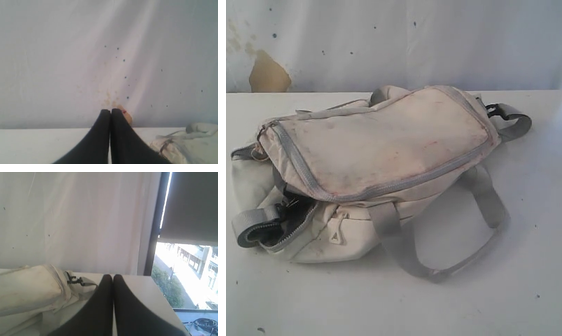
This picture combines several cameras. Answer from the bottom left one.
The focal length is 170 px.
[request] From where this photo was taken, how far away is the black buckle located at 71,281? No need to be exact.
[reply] Approx. 52 centimetres
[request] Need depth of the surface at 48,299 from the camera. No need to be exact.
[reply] Approx. 46 centimetres
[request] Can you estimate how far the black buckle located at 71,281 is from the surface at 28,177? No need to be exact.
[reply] Approx. 47 centimetres
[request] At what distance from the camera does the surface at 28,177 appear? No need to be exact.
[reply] Approx. 69 centimetres
